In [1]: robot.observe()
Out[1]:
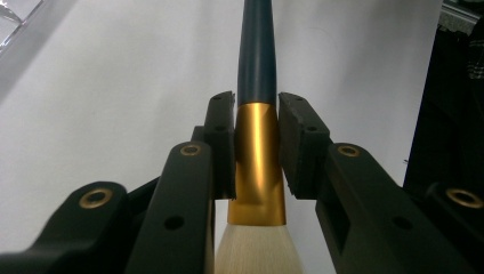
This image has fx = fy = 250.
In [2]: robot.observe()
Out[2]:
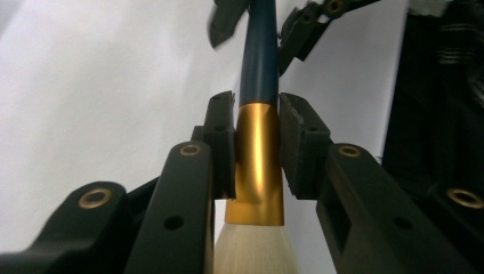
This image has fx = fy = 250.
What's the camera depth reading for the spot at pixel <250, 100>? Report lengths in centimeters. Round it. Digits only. 9
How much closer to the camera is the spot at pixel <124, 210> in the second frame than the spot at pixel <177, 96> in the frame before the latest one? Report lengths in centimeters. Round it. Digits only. 12
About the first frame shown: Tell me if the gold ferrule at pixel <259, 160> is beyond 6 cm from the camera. Yes.
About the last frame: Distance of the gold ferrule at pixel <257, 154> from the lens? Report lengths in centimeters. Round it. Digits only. 9
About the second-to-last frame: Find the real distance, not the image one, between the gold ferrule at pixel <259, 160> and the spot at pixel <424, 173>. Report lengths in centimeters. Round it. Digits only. 19
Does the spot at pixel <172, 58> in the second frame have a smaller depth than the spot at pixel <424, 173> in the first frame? Yes.
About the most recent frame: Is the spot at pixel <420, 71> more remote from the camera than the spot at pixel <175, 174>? Yes.
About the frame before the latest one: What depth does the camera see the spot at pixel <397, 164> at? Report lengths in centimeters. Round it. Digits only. 18
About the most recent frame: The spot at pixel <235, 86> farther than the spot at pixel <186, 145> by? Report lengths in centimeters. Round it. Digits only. 10
